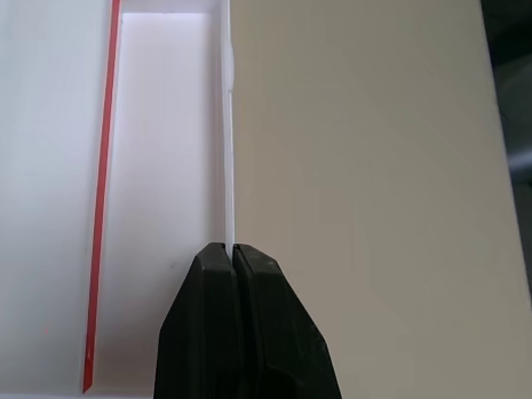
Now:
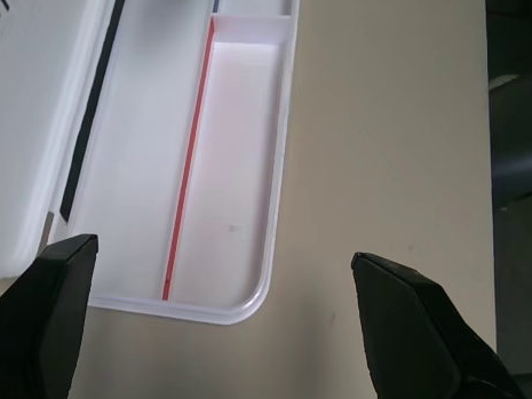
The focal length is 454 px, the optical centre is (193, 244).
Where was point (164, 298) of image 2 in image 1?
[85, 388]
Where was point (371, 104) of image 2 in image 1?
[336, 82]
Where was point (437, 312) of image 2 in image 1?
on the gripper
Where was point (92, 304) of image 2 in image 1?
out of view
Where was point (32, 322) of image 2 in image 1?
on the gripper
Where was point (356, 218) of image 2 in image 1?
[340, 237]
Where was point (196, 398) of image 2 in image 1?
out of view
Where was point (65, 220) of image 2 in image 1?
out of view
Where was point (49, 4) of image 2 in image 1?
out of view
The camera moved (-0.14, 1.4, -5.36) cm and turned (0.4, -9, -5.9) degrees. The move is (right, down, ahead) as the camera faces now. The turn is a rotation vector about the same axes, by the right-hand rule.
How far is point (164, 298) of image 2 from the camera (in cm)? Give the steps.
Same point in image 1: (85, 388)
Lens distortion: small
With the camera's turn undone = (85, 388) rotated by (-0.4, 9, 5.9) degrees = (144, 380)
Shift in y = 380 - 298 = 82 px
Pixels from centre = 380 - 244 = 136 px
Depth = (focal length · move down - pixels from centre · move ahead) / shift = (454 · 1.4 - 136 · (-5.36)) / 82 = (635.6 - (-728.96)) / 82 = 1364.56 / 82 = 16.6 cm
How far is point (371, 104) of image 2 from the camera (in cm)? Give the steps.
Same point in image 1: (336, 82)
Lens distortion: small
With the camera's turn undone = (336, 82) rotated by (-0.4, 9, 5.9) degrees = (436, 95)
Shift in x = 436 - 371 = 65 px
Pixels from centre = 436 - 193 = 243 px
Depth = (focal length · move right - pixels from centre · move ahead) / shift = (454 · (-0.14) - 243 · (-5.36)) / 65 = (-63.56 - (-1302.48)) / 65 = 1238.92 / 65 = 19.1 cm
